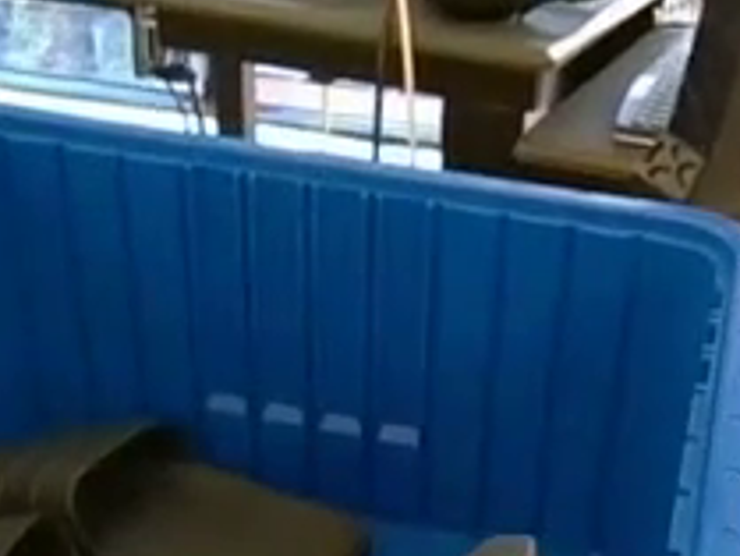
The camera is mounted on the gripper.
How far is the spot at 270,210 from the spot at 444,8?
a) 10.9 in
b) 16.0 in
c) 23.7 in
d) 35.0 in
c
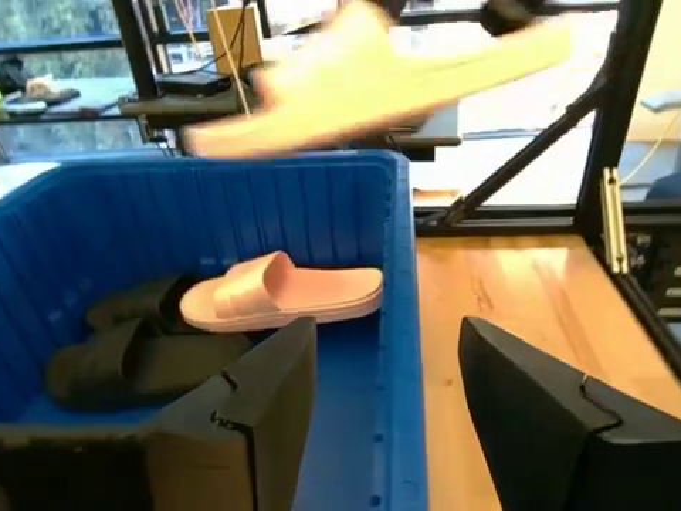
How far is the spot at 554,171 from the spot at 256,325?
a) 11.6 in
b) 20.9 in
b
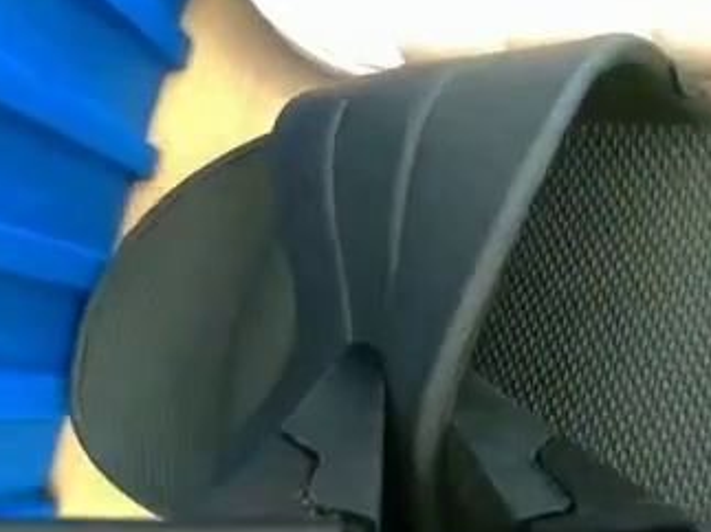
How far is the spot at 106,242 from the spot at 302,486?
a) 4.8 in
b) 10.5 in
a
